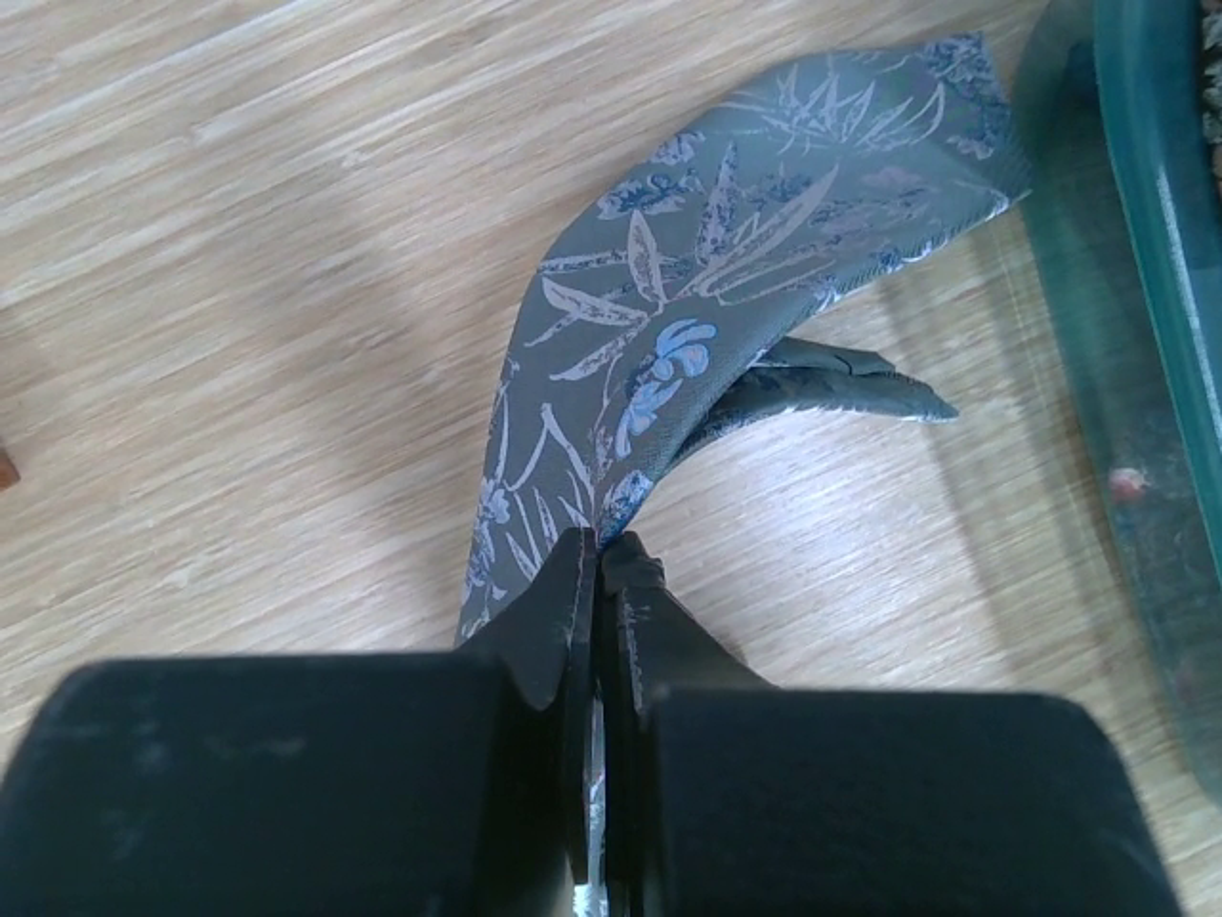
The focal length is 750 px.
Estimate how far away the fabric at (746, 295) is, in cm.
21.2
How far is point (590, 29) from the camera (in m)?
0.204
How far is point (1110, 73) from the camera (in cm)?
14.2
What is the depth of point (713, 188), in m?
0.201
